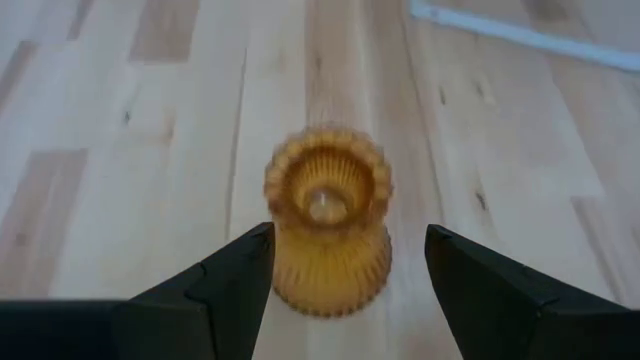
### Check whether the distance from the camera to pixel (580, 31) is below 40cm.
Yes.

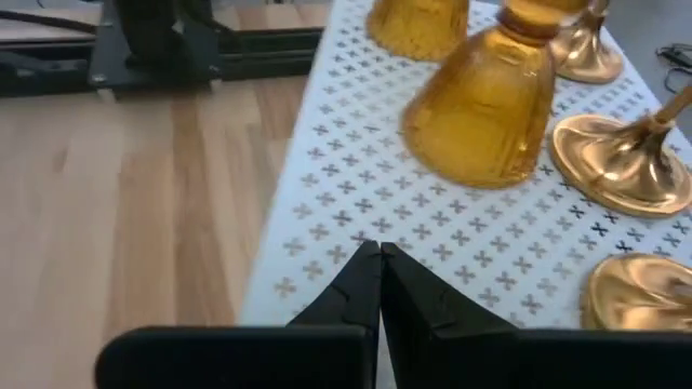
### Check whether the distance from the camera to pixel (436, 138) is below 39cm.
Yes.

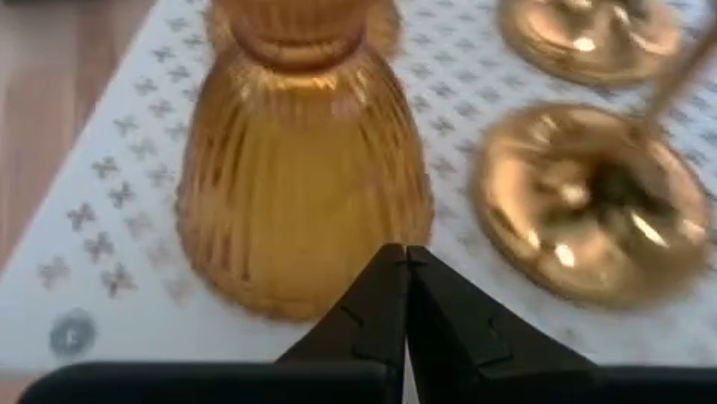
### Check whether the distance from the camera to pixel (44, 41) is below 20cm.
No.

